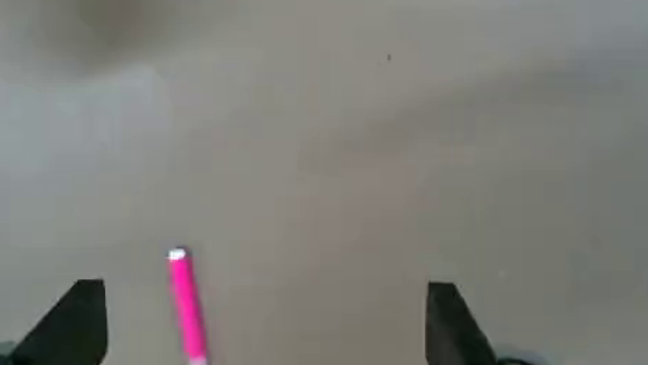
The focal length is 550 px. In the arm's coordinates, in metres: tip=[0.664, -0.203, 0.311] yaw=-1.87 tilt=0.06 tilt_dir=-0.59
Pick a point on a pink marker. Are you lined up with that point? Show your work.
Pink marker: at (185, 319)
Spot straight below the gripper: (289, 146)
Error right in the image: about -0.091 m
Error up in the image: about -0.154 m
Image right, in the arm's axes = (cos(yaw), sin(yaw)) = (cos(-1.87), sin(-1.87)) = (-0.295, -0.956)
Image up, in the arm's axes = (-sin(yaw), cos(yaw)) = (0.956, -0.295)
Move = error right * image right + error up * image up = -0.091 * (-0.295, -0.956) + (-0.154) * (0.956, -0.295) = (-0.120, 0.132) m
New position = tip + move = (0.664, -0.203) + (-0.120, 0.132) = (0.544, -0.071) m
Length of the move = sqrt((-0.120)^2 + 0.132^2) = 0.178 m
Lined up (within 0.02 m)? 0.178 >= 0.02, so no
